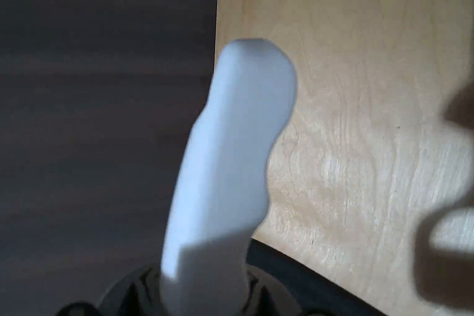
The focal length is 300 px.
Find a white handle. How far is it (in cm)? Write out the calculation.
Pixel: (221, 200)
Edge pixels: (168, 218), (249, 238)
Span in the image = √((249 − 168)² + (238 − 218)²) = 83 px
Physical span ≈ 2.4 cm
Depth = focal length × physical span ÷ span in the image = 300 × 2.4 ÷ 83 = 8.7 cm
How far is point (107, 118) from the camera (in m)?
1.009
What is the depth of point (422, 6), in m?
0.184
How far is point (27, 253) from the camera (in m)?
1.037
